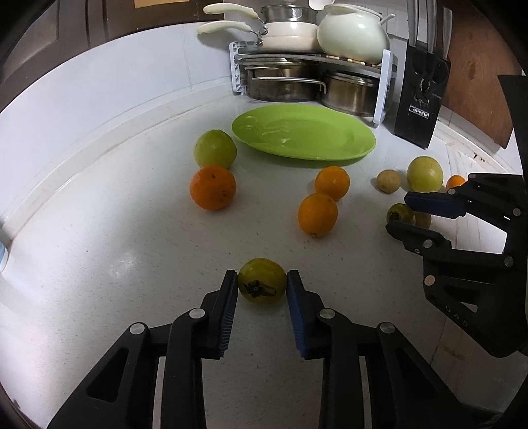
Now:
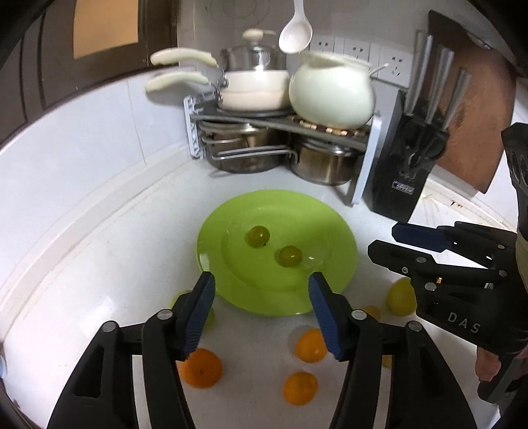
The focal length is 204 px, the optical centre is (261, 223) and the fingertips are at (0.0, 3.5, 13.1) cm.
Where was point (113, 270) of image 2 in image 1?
[152, 165]
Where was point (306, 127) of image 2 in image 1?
[331, 58]
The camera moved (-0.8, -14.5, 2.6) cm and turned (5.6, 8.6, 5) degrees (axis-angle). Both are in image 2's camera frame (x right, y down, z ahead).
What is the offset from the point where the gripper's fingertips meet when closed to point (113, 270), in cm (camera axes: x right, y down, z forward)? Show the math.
In image 1: (152, 165)
Lens distortion: too large to triangulate
Depth ≈ 24.3 cm
Right of the camera ≈ -22.5 cm
Down from the camera ≈ 7.0 cm
From the fingertips = (right, down, depth) - fingertips = (-22.5, 7.0, 24.3) - (0.0, 3.5, 13.1) = (-22.5, 3.5, 11.2) cm
Between the fingers? no
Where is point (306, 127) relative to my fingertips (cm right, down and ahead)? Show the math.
In image 1: (331, 58)
Lens distortion: too large to triangulate
Depth ≈ 30.0 cm
Right of the camera ≈ 7.4 cm
Down from the camera ≈ -15.7 cm
From the fingertips = (right, down, depth) - fingertips = (7.4, -15.7, 30.0) - (0.0, 3.5, 13.1) = (7.4, -19.2, 16.9) cm
Between the fingers? no
